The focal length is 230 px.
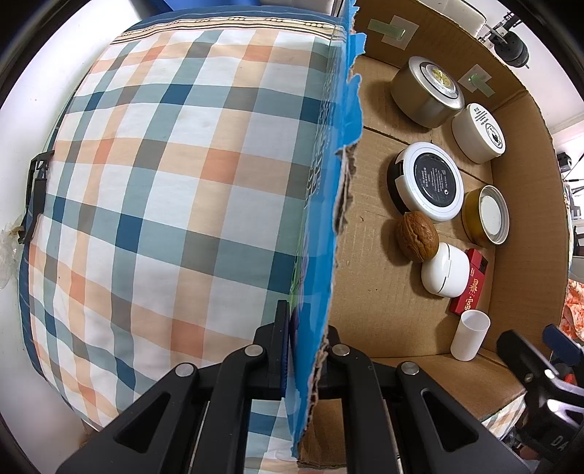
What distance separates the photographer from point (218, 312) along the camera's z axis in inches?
6.61

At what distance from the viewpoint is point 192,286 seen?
0.17m

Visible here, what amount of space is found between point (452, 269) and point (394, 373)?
13.2 cm

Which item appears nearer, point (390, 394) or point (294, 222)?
point (390, 394)

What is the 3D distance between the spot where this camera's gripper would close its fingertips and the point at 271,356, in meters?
0.05

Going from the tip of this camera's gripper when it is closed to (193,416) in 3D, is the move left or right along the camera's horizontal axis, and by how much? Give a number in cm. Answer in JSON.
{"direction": "left", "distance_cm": 3.2}

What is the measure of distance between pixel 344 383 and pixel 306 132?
0.614 ft

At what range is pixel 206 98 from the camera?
173 mm

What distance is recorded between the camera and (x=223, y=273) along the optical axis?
17.0 centimetres

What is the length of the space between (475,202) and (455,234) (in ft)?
0.13

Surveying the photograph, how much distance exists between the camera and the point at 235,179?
17.4cm

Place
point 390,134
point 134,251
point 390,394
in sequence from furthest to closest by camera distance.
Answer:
point 390,134
point 134,251
point 390,394

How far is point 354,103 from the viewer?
5.6cm

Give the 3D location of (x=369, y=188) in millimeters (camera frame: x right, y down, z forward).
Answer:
(65, -49, 177)

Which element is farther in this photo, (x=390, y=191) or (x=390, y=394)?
(x=390, y=191)

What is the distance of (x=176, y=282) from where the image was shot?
0.17 metres

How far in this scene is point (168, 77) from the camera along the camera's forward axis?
168mm

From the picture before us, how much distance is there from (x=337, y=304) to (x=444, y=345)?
13.5 centimetres

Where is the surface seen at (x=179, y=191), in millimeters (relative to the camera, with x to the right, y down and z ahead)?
(-96, -47, 168)

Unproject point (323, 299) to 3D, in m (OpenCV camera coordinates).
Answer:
(0.008, 0.014, 0.057)

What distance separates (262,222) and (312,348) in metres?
0.13

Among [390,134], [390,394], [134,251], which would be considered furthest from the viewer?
[390,134]

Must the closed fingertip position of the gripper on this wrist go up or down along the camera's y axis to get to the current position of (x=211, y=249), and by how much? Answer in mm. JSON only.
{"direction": "up", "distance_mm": 32}

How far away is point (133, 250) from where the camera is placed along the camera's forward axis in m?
0.16

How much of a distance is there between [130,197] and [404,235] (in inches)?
9.27

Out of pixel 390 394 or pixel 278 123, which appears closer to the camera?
pixel 390 394

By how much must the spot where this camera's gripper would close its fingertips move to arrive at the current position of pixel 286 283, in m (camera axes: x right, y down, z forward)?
(-0.005, -0.006, 0.043)
